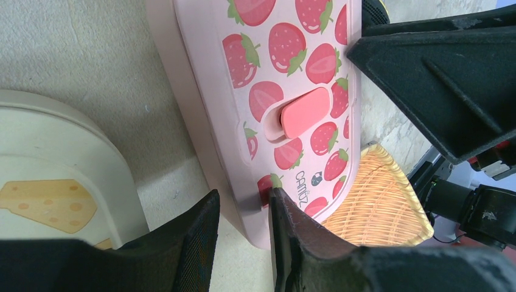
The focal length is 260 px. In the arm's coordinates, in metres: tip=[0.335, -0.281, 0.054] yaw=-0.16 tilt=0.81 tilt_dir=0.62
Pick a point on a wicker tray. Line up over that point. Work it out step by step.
Wicker tray: at (378, 218)
Spot straight below the gripper: (247, 191)
Gap right in the image ≈ 0.225 m
Gap up in the image ≈ -0.121 m
Image right, in the arm's axes = (cos(yaw), sin(yaw)) = (cos(-0.16), sin(-0.16)) = (0.987, -0.159)
Image up, in the arm's axes = (-sin(yaw), cos(yaw)) = (0.159, 0.987)
Move = gap right × image right + gap up × image up = 0.225 × (0.987, -0.159) + (-0.121) × (0.159, 0.987) = (0.203, -0.155) m
New position = tip + move = (0.335, -0.281) + (0.203, -0.155) = (0.538, -0.436) m
Length of the move = √(0.203² + (-0.155)²) = 0.255 m
Lined up before the move (within 0.02 m)? 0.255 ≥ 0.02, so no
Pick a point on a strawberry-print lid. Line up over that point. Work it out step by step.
Strawberry-print lid: at (268, 50)
Spot straight below the gripper: (247, 191)
Gap right in the image ≈ 0.002 m
Gap up in the image ≈ 0.074 m
Image right, in the arm's axes = (cos(yaw), sin(yaw)) = (cos(-0.16), sin(-0.16)) = (0.987, -0.159)
Image up, in the arm's axes = (-sin(yaw), cos(yaw)) = (0.159, 0.987)
Move = gap right × image right + gap up × image up = 0.002 × (0.987, -0.159) + 0.074 × (0.159, 0.987) = (0.014, 0.073) m
New position = tip + move = (0.335, -0.281) + (0.014, 0.073) = (0.349, -0.208) m
Length of the move = √(0.014² + 0.073²) = 0.074 m
Lined up before the move (within 0.02 m)? 0.074 ≥ 0.02, so no
